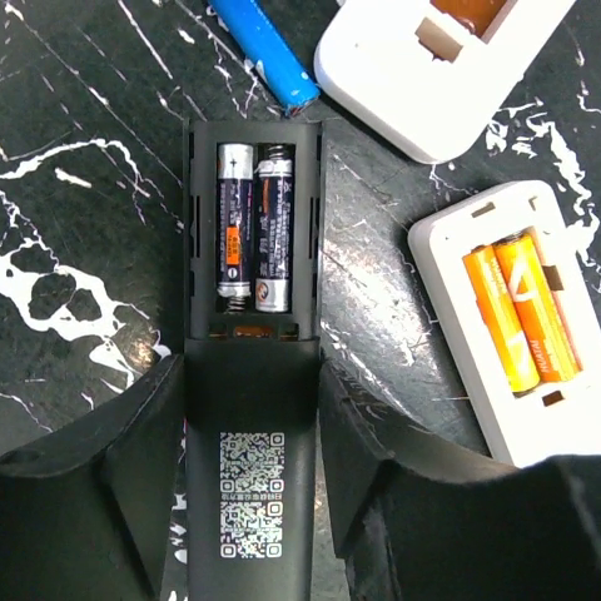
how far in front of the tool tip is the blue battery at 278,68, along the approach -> 0.051 m along the approach axis.
